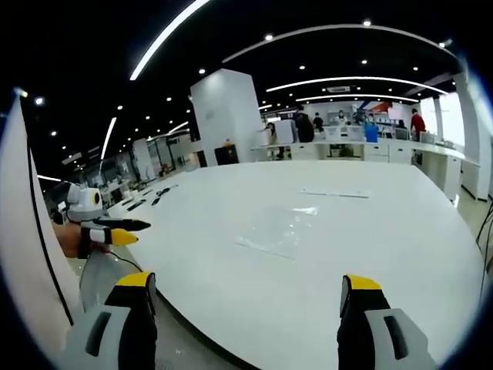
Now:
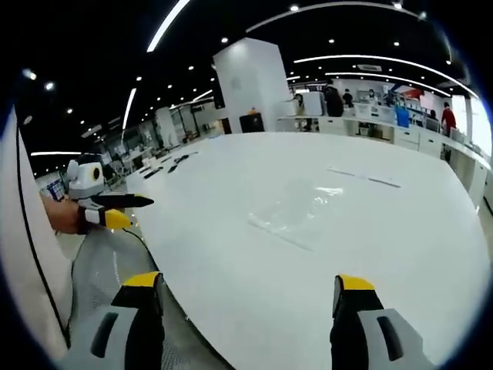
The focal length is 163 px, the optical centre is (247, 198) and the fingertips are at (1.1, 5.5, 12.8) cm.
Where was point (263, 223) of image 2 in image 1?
[247, 243]
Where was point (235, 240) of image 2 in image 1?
[225, 258]
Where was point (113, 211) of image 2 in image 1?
[118, 230]
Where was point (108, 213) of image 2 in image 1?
[114, 231]
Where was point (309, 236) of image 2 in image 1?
[291, 249]
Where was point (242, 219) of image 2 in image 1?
[228, 241]
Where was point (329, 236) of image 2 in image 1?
[308, 246]
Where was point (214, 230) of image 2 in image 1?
[205, 252]
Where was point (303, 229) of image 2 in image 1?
[285, 244]
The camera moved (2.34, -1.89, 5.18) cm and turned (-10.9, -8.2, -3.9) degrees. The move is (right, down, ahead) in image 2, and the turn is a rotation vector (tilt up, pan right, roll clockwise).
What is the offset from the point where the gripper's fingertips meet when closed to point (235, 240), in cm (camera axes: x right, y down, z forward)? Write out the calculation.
In image 1: (225, 258)
Lens distortion: too large to triangulate
Estimated depth ~ 33.3 cm
Right of the camera = (x - centre x) * depth / focal length = (235 - 247) * 33.3 / 163 = -2.5 cm
Down from the camera = (y - centre y) * depth / focal length = (240 - 198) * 33.3 / 163 = 8.6 cm
From the fingertips = (right, down, depth) - fingertips = (-2.5, 8.6, 33.3) - (1.1, 5.5, 12.8) = (-3.6, 3.1, 20.5) cm
Between the fingers? no
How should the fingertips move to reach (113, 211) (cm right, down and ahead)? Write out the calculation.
In image 1: (118, 230)
Lens distortion: too large to triangulate
Estimated depth ~ 19.3 cm
Right of the camera ~ -21.1 cm
Down from the camera ~ 2.0 cm
From the fingertips = (right, down, depth) - fingertips = (-21.1, 2.0, 19.3) - (1.1, 5.5, 12.8) = (-22.2, -3.5, 6.5) cm
Between the fingers? no
